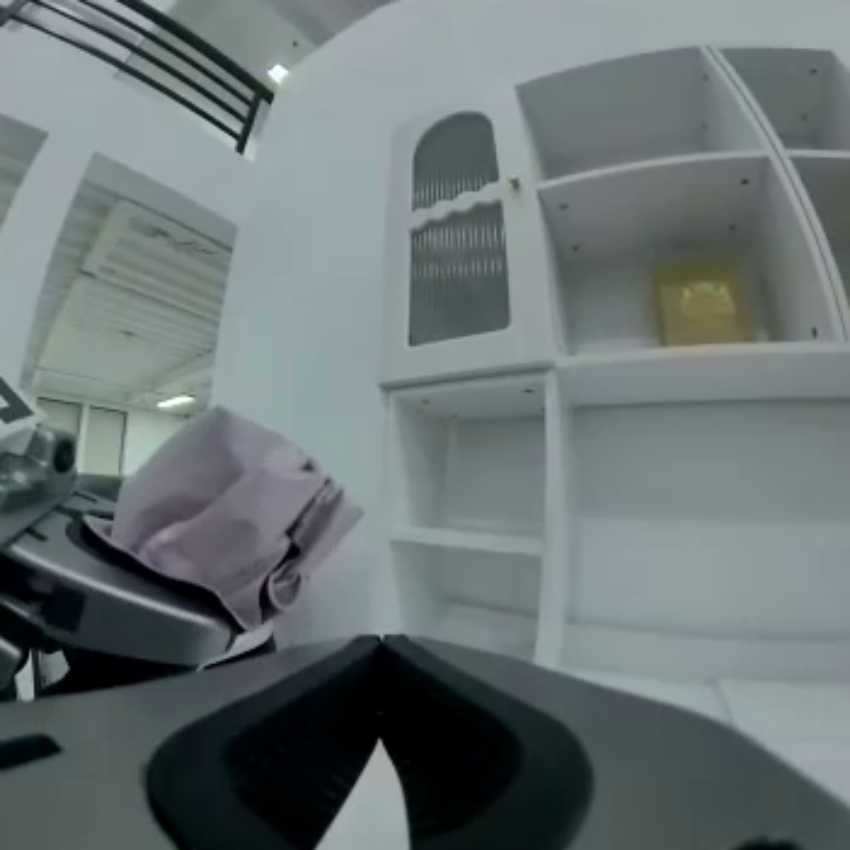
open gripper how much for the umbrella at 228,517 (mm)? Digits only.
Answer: 83
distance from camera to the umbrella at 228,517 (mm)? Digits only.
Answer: 135
